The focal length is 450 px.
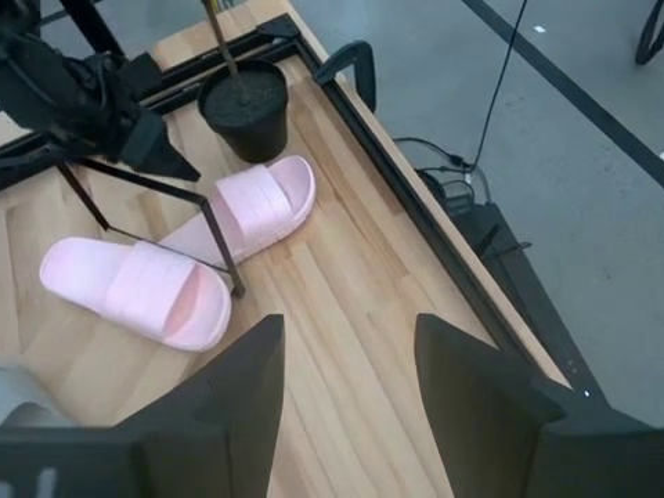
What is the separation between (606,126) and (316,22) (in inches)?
51.58

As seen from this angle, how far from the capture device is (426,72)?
1.862 meters

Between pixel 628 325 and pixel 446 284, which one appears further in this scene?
pixel 628 325

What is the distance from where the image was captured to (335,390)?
495 mm

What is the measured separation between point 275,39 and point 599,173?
1.290 metres

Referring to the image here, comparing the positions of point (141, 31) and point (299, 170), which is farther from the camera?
point (141, 31)

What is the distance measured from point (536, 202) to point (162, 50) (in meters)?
1.250

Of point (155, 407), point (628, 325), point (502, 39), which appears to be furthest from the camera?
point (502, 39)

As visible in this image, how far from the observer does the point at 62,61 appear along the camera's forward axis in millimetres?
368

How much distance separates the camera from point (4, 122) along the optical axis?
2.500 ft

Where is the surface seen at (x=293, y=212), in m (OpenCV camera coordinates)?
(-0.050, -0.047, 0.579)

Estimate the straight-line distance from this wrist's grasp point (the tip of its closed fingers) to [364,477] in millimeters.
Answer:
406

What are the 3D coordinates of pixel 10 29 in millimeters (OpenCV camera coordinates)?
(-259, -176, 347)

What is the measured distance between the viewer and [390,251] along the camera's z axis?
564 mm

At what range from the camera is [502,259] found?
904 millimetres

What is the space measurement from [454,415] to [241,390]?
0.043 m

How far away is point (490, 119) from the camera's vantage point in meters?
1.712

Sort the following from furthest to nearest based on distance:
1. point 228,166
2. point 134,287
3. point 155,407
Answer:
point 228,166 > point 134,287 > point 155,407

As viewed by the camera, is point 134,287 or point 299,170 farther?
point 299,170

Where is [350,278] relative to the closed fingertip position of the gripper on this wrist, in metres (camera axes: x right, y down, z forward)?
(0.016, 0.018, 0.445)

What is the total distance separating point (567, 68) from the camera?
1.774m

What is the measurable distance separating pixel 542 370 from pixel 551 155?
4.425 feet

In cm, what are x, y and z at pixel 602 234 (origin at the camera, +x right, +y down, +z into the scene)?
(85.8, -4.6, 145.1)

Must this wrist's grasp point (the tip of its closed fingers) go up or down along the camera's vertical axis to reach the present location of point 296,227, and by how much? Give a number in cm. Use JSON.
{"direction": "up", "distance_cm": 4.7}

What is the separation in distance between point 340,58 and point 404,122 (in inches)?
44.61

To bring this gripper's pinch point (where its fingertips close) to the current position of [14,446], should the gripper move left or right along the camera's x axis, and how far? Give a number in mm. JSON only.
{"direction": "left", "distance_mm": 30}

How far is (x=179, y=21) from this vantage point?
7.185 ft
